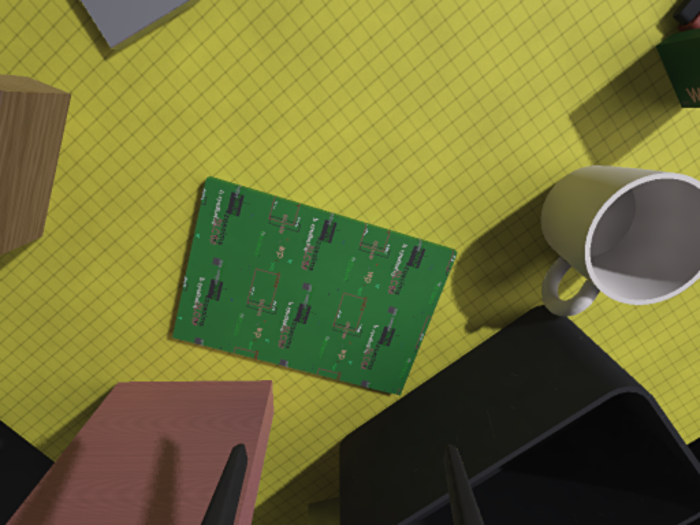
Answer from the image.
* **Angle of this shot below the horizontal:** 71 degrees
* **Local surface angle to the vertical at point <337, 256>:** 90 degrees
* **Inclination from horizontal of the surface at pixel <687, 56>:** 90 degrees
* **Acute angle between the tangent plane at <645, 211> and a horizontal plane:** 85 degrees
